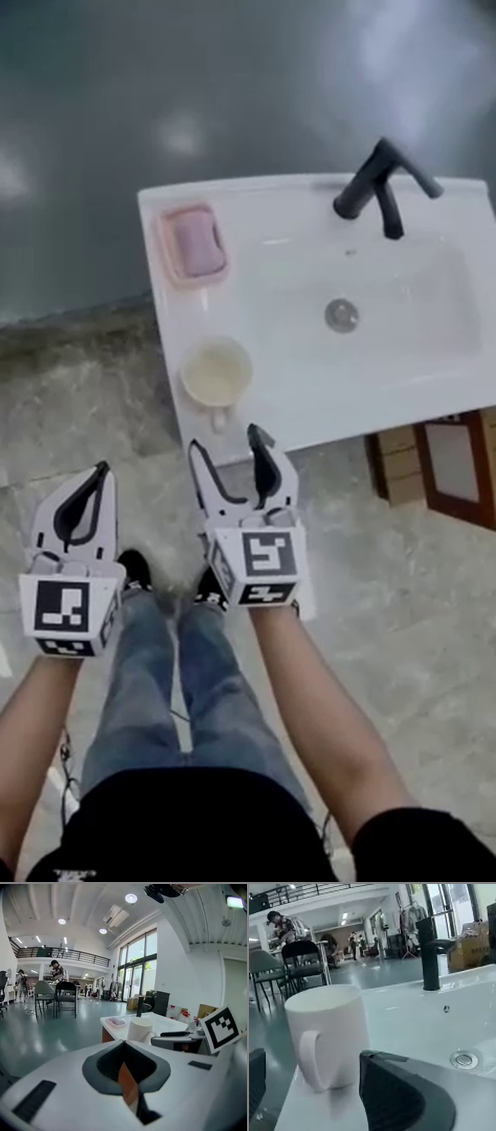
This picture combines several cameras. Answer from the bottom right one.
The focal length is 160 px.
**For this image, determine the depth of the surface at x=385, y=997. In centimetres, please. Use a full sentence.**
The surface at x=385, y=997 sits 40 cm from the camera.

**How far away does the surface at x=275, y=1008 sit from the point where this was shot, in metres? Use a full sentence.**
The estimated depth of the surface at x=275, y=1008 from the camera is 1.79 m.

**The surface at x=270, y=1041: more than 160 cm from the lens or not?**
No.

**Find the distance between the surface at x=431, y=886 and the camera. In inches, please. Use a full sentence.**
The estimated depth of the surface at x=431, y=886 from the camera is 137 in.

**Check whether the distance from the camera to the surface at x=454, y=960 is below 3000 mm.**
Yes.

